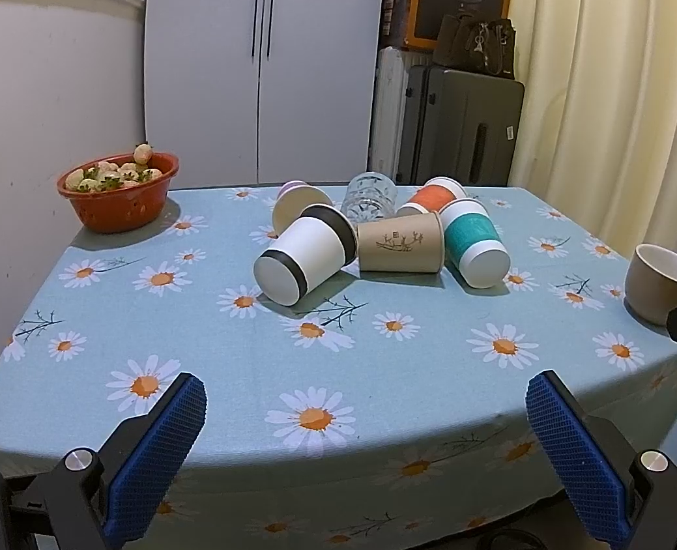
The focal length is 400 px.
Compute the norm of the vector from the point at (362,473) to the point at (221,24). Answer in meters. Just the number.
1.690
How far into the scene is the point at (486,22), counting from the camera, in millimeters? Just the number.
1167
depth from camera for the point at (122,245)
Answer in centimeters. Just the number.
46.2
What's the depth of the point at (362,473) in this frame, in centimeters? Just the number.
26.2
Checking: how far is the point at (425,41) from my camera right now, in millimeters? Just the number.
1322
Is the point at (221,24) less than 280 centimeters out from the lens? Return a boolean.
true
